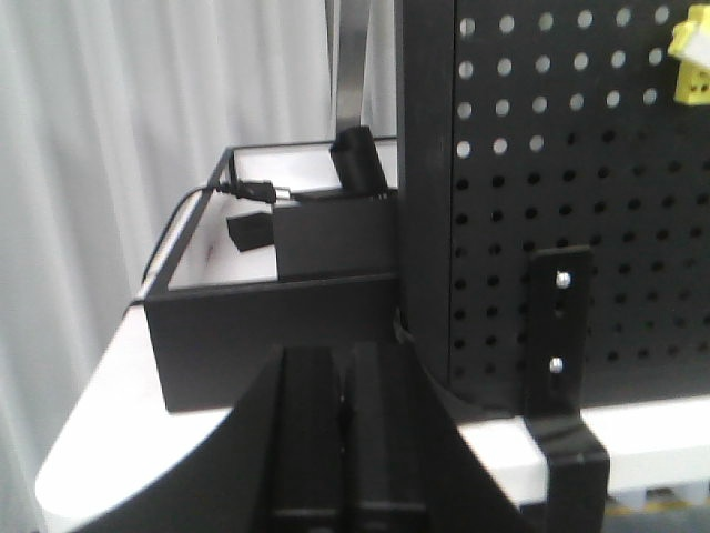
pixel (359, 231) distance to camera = 11.8 in
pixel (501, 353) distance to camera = 10.8 in
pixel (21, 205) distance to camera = 37.6 in
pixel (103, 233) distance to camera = 39.6 in
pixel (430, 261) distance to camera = 9.9 in
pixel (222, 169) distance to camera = 23.1 in
